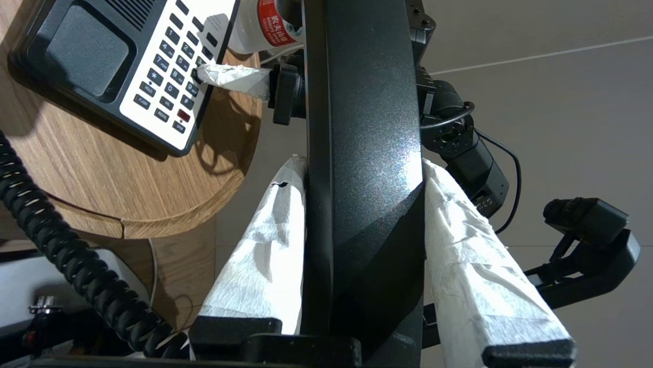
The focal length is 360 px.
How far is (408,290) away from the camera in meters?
0.098

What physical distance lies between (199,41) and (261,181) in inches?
35.55

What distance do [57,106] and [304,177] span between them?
0.281m

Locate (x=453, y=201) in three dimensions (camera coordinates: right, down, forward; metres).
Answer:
(0.032, 0.004, 0.089)

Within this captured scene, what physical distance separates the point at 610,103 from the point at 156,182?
41.37 inches

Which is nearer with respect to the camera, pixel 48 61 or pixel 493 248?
pixel 493 248

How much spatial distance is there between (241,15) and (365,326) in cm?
46.0

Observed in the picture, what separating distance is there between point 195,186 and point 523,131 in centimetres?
88.7

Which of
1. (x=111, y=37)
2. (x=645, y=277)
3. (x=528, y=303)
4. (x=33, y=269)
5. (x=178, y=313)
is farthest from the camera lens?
(x=178, y=313)

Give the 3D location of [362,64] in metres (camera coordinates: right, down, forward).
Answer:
(0.010, -0.034, 0.102)

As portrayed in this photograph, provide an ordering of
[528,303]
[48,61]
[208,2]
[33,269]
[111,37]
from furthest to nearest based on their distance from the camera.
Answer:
[33,269]
[208,2]
[111,37]
[48,61]
[528,303]

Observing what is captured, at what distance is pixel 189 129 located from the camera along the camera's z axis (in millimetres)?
368

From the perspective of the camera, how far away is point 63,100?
284mm

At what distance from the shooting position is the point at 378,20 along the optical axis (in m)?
0.105

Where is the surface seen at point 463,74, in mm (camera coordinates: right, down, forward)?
(403, -319, 1037)

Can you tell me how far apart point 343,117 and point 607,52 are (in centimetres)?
112.1

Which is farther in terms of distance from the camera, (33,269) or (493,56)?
(493,56)

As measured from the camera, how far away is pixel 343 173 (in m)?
0.097

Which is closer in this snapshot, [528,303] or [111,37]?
[528,303]

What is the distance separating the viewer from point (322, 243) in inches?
3.74

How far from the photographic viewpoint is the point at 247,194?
1.275m

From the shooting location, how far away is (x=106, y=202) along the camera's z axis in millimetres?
313

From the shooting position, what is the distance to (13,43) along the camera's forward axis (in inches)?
10.15
